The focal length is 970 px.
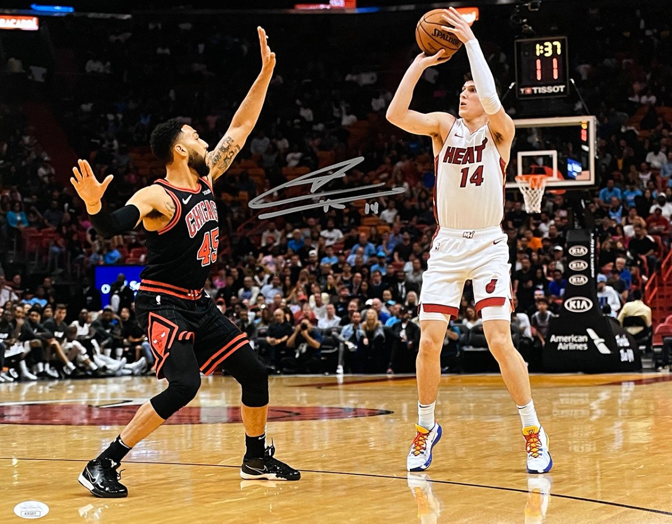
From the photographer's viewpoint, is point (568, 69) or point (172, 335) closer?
point (172, 335)

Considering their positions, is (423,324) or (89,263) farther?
(89,263)

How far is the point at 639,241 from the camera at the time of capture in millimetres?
18438

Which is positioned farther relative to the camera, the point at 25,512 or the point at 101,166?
the point at 101,166

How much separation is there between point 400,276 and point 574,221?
3663 millimetres

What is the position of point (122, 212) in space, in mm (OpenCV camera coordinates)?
(-1052, -244, 4801)

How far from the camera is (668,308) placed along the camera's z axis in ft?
60.3

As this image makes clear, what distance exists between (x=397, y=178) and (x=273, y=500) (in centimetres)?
1832

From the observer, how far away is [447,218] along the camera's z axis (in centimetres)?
595

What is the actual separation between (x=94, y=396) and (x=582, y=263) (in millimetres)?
7636

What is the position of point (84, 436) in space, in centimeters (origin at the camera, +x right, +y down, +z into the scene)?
(-194, 135, 750)

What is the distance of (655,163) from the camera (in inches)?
842

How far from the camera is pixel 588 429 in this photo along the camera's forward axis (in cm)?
739

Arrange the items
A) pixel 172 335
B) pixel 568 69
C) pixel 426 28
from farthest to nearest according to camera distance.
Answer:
pixel 568 69 > pixel 426 28 > pixel 172 335

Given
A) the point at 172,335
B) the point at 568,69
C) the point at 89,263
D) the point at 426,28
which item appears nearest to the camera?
the point at 172,335

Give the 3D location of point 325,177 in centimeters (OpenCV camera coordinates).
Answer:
(-25, -207, 2381)

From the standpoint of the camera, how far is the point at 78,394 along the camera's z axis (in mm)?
12680

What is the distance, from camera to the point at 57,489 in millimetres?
5062

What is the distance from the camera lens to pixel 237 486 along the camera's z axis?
5109mm

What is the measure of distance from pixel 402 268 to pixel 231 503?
14373mm

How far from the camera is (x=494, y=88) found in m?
5.72

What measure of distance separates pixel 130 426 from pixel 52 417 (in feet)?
15.0

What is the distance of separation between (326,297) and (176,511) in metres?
13.3
